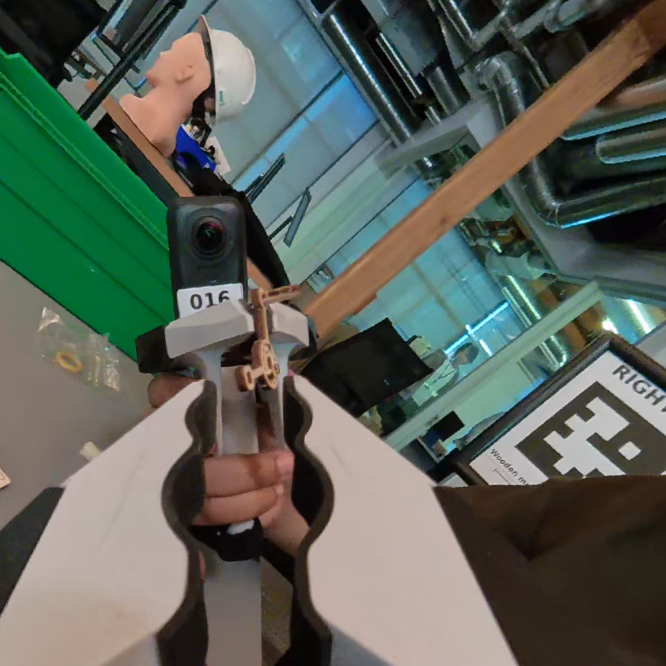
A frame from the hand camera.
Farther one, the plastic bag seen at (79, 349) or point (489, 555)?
plastic bag seen at (79, 349)

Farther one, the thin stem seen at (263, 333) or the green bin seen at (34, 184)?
green bin

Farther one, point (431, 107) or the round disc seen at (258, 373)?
point (431, 107)

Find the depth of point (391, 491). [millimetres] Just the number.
92

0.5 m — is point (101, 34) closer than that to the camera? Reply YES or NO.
NO.

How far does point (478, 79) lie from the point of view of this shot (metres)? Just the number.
4.533

